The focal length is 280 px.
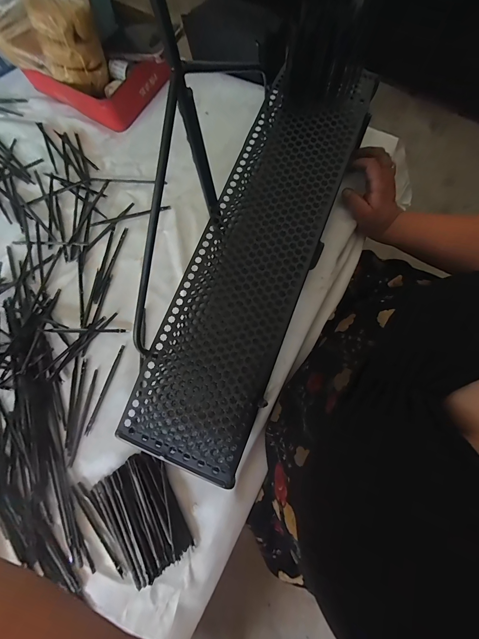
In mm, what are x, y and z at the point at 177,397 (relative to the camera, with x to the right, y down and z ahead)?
(-71, 89, 323)

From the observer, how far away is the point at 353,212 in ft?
1.478

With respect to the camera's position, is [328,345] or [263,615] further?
[263,615]

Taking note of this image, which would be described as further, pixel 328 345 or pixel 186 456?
pixel 328 345

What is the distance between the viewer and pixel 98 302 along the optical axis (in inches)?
17.23

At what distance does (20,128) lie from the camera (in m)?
0.519

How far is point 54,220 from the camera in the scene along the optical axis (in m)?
0.466

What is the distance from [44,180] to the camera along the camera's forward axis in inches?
19.12

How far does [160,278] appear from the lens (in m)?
0.449

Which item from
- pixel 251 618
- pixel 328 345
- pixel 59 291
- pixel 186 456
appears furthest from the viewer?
pixel 251 618

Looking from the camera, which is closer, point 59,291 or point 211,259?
point 211,259

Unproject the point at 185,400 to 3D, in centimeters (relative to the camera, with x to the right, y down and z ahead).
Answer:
(-6.1, 9.2, 32.2)

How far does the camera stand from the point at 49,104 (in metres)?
0.533

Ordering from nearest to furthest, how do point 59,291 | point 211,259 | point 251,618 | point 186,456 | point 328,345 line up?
point 186,456 → point 211,259 → point 328,345 → point 59,291 → point 251,618

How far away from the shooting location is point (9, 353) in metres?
0.418

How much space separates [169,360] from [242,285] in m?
0.125

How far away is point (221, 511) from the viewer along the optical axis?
1.213 ft

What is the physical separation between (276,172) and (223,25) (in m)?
0.302

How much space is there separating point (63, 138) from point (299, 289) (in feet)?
1.680

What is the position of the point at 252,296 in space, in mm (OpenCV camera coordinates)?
(16, -27, 342)

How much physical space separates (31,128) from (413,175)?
1139 mm

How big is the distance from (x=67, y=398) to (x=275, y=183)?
0.423 meters

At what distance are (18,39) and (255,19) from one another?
1.235 ft
